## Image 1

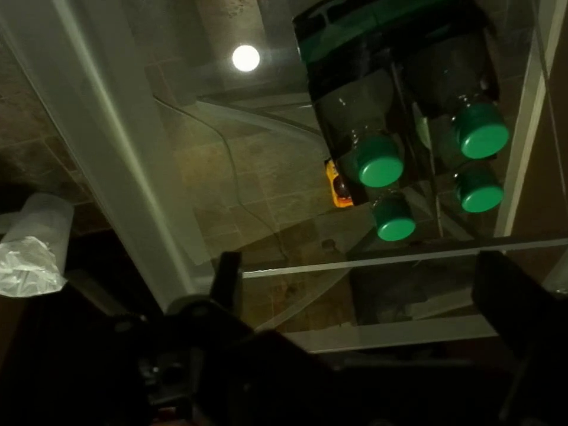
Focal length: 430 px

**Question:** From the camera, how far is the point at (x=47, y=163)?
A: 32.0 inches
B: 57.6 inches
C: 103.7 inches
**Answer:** B: 57.6 inches

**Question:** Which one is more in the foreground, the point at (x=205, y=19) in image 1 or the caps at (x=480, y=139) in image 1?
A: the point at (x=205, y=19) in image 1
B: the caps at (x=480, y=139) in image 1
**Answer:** B: the caps at (x=480, y=139) in image 1

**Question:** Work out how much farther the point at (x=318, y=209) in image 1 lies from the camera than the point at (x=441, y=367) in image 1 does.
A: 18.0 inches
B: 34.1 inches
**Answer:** A: 18.0 inches

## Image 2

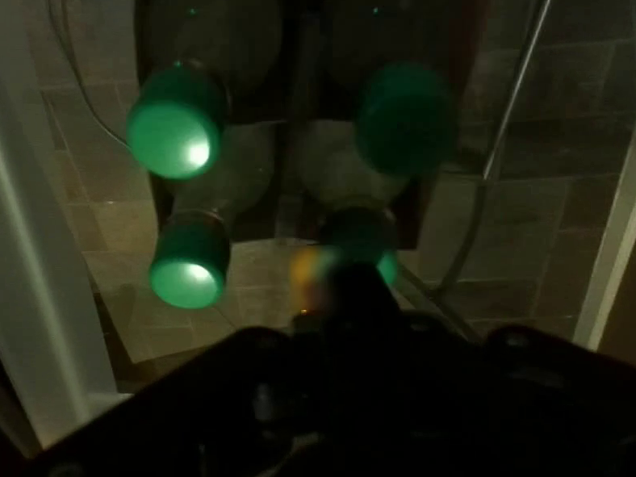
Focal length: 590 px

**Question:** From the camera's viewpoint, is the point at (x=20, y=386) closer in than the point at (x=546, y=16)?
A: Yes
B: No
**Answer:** A: Yes

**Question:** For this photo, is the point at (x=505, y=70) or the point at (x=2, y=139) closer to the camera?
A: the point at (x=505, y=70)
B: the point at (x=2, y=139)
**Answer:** B: the point at (x=2, y=139)

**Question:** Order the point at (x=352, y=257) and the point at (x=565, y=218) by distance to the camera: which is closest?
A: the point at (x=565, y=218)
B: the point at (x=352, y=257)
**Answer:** B: the point at (x=352, y=257)

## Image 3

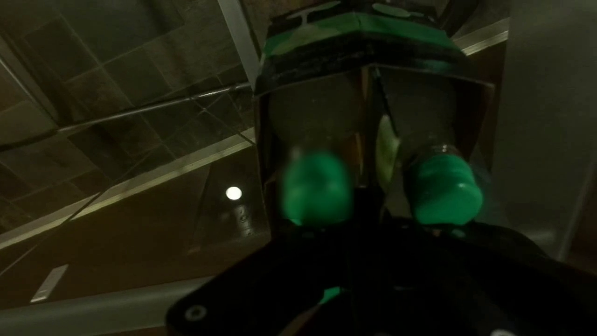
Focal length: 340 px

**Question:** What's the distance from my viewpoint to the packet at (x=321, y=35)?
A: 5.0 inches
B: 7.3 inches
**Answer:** B: 7.3 inches

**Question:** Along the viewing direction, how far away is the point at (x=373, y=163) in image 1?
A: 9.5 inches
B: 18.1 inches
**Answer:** A: 9.5 inches

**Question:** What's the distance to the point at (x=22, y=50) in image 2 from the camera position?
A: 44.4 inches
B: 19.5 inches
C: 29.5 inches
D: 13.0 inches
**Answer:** D: 13.0 inches

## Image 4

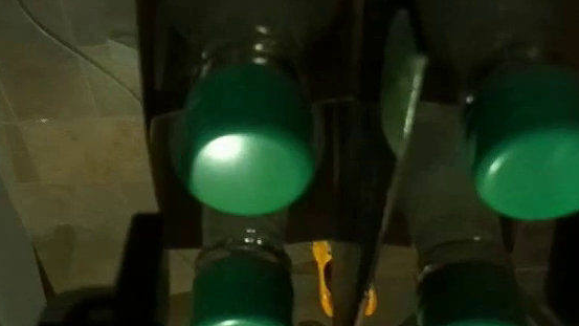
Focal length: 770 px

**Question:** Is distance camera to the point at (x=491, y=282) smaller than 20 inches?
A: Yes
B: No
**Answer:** A: Yes

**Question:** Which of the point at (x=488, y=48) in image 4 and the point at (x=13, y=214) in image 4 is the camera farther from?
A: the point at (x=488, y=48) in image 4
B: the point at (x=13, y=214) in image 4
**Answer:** B: the point at (x=13, y=214) in image 4

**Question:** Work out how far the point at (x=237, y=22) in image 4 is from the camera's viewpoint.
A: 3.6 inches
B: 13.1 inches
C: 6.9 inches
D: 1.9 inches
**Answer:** C: 6.9 inches

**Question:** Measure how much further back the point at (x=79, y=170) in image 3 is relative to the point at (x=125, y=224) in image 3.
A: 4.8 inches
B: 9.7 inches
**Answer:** B: 9.7 inches

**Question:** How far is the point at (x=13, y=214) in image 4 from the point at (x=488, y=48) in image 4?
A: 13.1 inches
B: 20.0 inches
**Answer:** A: 13.1 inches

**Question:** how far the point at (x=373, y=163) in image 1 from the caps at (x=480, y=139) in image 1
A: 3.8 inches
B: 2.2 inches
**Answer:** B: 2.2 inches

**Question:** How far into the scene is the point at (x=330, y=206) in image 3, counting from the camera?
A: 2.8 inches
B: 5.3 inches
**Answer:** B: 5.3 inches

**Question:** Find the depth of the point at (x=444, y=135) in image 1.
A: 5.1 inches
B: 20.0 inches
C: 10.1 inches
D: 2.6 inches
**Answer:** C: 10.1 inches

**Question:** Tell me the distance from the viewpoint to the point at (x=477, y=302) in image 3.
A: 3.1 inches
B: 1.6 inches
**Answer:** A: 3.1 inches

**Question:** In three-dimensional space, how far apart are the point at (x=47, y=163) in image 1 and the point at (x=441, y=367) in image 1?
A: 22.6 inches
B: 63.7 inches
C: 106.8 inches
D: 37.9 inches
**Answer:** B: 63.7 inches

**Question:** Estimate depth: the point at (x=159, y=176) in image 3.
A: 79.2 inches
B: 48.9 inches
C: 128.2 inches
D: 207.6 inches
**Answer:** B: 48.9 inches

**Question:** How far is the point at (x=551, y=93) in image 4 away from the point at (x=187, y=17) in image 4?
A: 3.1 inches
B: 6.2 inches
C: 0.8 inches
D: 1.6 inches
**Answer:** A: 3.1 inches

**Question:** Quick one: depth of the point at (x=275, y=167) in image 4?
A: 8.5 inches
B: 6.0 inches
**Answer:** B: 6.0 inches

